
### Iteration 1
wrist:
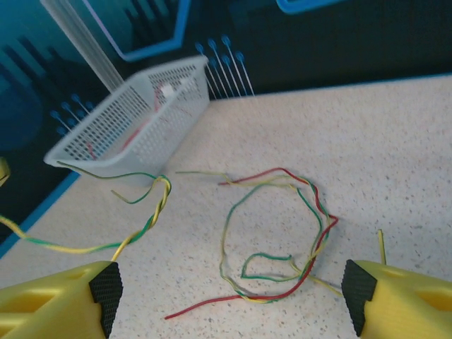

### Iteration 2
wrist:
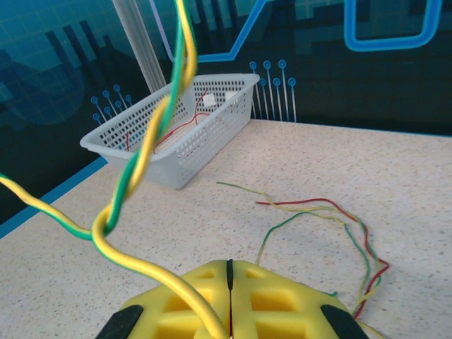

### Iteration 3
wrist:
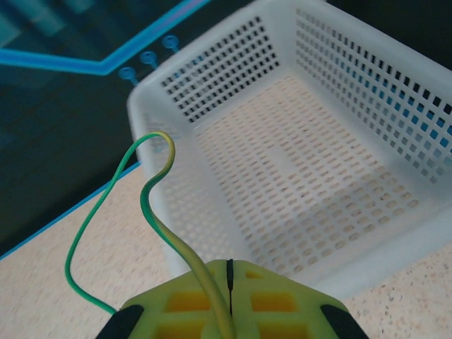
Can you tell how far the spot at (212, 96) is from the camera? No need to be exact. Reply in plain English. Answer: Roughly 16 inches from the viewpoint.
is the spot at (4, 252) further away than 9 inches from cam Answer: yep
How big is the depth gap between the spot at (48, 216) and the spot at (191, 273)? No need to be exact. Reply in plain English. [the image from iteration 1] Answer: 10 inches, approximately.
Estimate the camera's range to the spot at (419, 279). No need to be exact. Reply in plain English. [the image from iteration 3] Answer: 9 inches.
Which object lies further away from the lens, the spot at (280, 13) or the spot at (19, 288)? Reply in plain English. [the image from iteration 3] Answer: I'd go with the spot at (19, 288).
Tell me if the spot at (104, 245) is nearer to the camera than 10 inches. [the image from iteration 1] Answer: nope
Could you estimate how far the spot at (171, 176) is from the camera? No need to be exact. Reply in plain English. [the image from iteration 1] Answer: 21 inches.
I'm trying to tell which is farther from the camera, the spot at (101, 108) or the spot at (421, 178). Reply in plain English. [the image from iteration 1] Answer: The spot at (101, 108) is further away.
